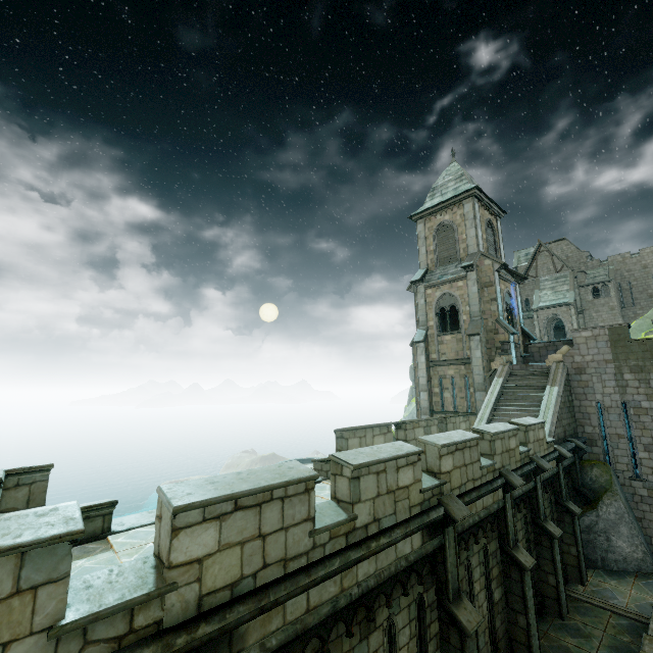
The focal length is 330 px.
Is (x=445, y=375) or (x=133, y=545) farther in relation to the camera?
(x=445, y=375)

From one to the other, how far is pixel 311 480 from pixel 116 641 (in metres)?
2.72

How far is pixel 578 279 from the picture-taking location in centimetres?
4516

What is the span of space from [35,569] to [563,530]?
54.7 ft

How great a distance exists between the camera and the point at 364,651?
5.62 m

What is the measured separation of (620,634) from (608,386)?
10569mm

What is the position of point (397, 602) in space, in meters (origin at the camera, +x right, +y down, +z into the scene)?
(1.38, 5.35, 6.33)

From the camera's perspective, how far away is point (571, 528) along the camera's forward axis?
1275 cm

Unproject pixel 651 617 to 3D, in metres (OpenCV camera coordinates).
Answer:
(9.47, 8.49, 9.52)

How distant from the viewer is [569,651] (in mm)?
9180

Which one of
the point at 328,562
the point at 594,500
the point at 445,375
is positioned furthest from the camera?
the point at 445,375

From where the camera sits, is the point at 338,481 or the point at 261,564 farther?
the point at 338,481

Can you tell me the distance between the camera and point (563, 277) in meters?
45.8

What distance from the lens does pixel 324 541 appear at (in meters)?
5.12

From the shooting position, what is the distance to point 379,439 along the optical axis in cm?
1142

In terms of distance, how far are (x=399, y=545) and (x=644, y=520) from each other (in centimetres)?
1628

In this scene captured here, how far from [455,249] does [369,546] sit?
2363 cm

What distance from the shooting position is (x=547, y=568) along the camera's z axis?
427 inches

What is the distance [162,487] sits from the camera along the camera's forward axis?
418cm

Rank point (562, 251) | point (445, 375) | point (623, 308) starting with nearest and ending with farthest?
point (445, 375) → point (623, 308) → point (562, 251)

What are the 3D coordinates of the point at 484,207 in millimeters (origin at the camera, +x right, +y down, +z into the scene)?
(12259, -9244, 25391)

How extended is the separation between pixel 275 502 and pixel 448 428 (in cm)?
1189

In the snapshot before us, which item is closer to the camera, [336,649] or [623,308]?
[336,649]
